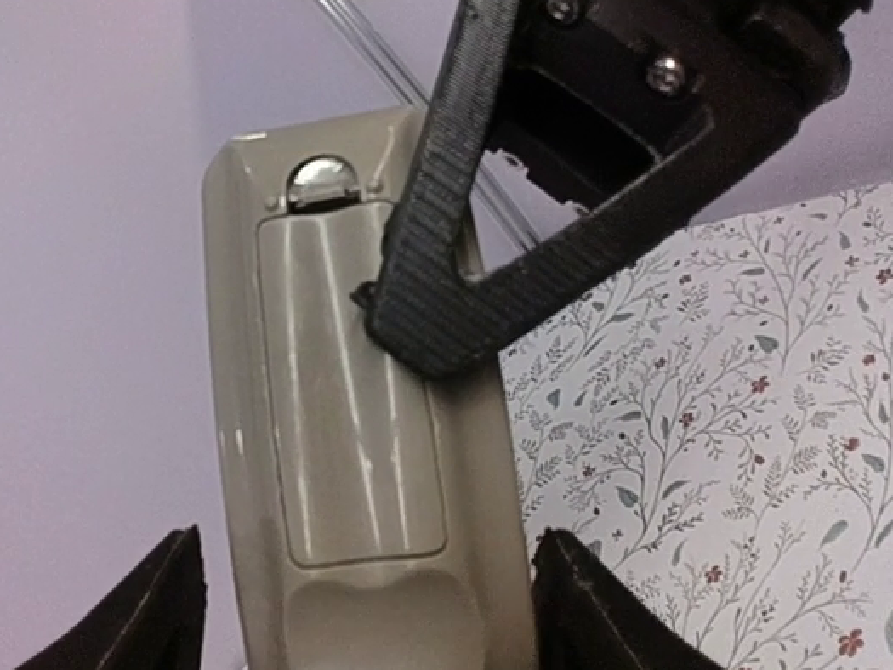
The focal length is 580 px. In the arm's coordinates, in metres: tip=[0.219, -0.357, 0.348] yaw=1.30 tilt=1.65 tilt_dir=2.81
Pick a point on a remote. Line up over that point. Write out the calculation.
Remote: pixel (339, 444)
Where the gripper would land: (369, 560)
Gap right in the image ≈ 0.015 m (measured parallel to the ground, though from here the point appears left of the landing spot)
Gap up in the image ≈ -0.004 m
Image right, in the arm's axes = (cos(yaw), sin(yaw)) = (cos(1.30), sin(1.30)) = (0.267, 0.964)
Image up, in the arm's axes = (-sin(yaw), cos(yaw)) = (-0.964, 0.267)
Move = gap right × image right + gap up × image up = 0.015 × (0.267, 0.964) + (-0.004) × (-0.964, 0.267) = (0.008, 0.013) m
Goal = tip + move = (0.219, -0.357) + (0.008, 0.013) = (0.227, -0.344) m
Distance to move = √(0.008² + 0.013²) = 0.015 m
Lined up already (within 0.02 m)? 0.015 < 0.02, so yes
